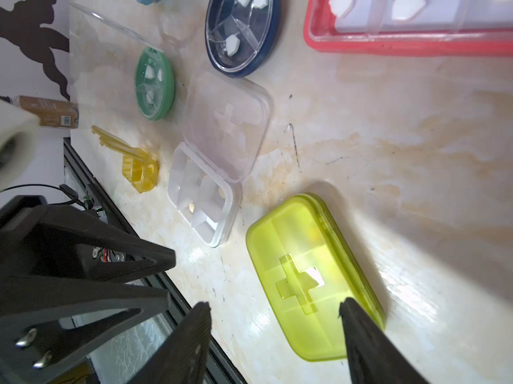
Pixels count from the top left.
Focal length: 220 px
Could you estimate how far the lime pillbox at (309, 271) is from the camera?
approximately 146 mm
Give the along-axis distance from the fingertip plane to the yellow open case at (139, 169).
approximately 206 mm
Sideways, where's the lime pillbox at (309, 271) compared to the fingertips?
21 mm right
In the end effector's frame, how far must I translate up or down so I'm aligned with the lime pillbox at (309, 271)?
23 mm down
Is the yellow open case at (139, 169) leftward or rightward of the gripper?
left
